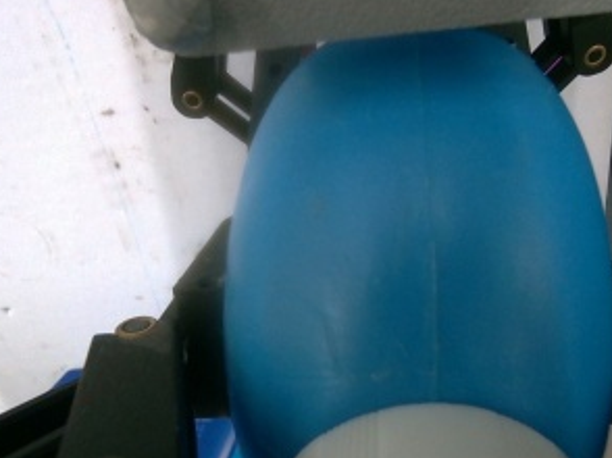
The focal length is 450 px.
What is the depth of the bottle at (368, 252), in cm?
7.0
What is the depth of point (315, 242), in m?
0.066
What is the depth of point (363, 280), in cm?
6.4
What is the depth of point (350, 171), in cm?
6.7
